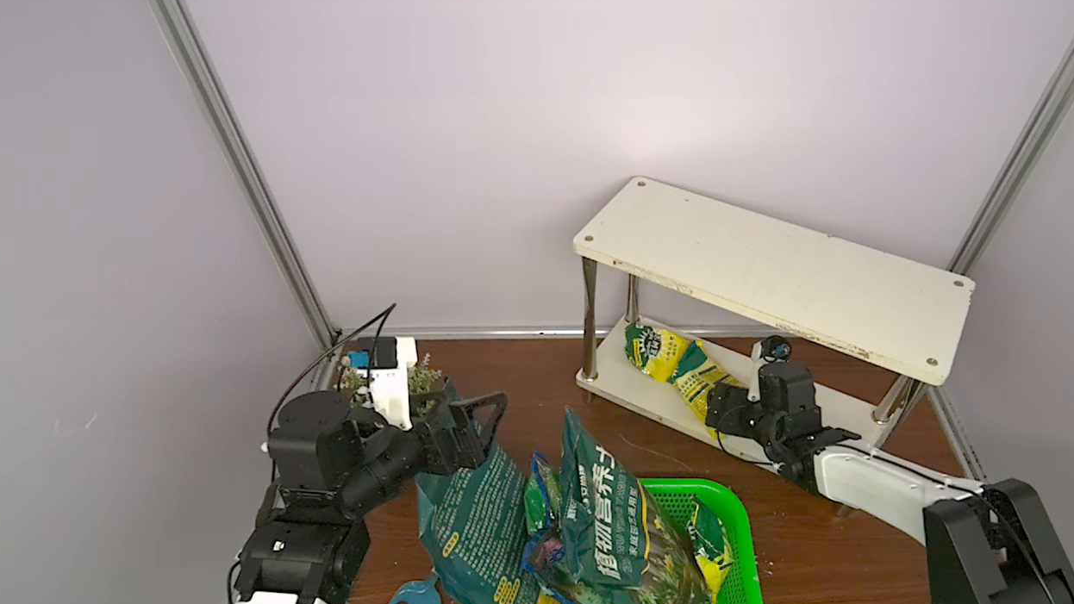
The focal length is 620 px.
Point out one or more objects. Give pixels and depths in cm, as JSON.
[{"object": "small green yellow fertilizer packet", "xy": [710, 537], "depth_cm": 84.4}, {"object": "colourful flower fertilizer bag", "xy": [544, 505], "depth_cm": 78.2}, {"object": "dark green soil bag", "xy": [476, 528], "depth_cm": 72.6}, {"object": "green yellow large fertilizer bag", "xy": [617, 534], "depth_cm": 72.6}, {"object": "left yellow green fertilizer packet", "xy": [667, 356], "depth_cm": 106.7}, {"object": "teal garden fork yellow handle", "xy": [409, 594], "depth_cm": 88.7}]
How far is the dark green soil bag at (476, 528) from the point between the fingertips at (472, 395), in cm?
15.9
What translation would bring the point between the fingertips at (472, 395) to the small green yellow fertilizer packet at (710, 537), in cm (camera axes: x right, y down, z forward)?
29.4, 19.3, 14.9
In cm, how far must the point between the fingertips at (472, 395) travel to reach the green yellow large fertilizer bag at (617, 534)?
23.2
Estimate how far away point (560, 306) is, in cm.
97.2
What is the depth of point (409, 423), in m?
0.60
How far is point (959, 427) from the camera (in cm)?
114.9
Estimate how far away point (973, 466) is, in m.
1.09
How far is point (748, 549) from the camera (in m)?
0.84
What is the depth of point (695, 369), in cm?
103.0
